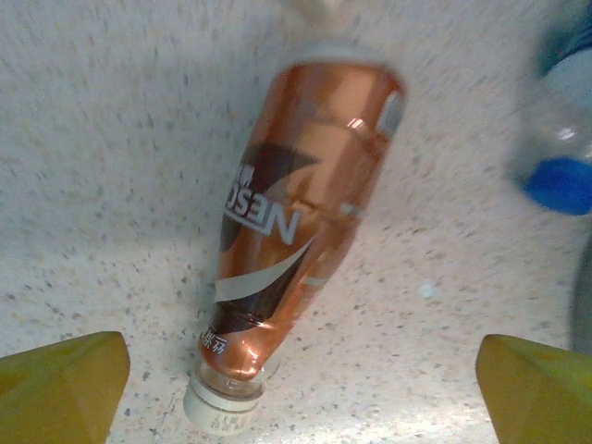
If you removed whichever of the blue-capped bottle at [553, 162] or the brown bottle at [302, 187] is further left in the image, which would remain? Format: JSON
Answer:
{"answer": "the blue-capped bottle"}
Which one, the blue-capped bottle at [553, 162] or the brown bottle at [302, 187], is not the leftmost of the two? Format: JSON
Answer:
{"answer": "the blue-capped bottle"}
